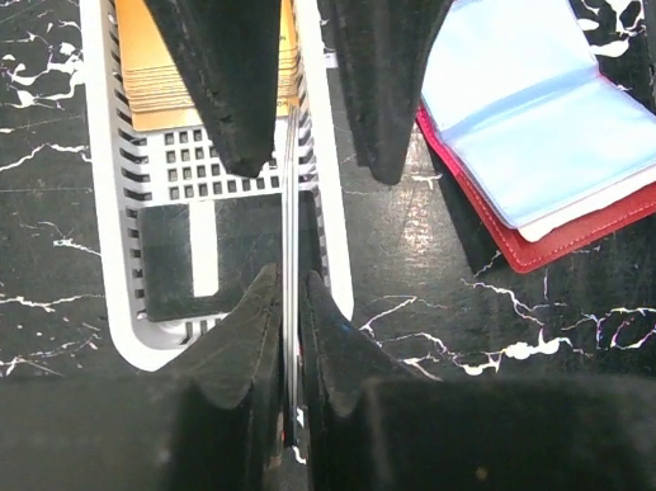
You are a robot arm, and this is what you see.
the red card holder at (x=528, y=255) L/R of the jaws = right
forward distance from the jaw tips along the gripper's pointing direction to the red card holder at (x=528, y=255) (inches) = 3
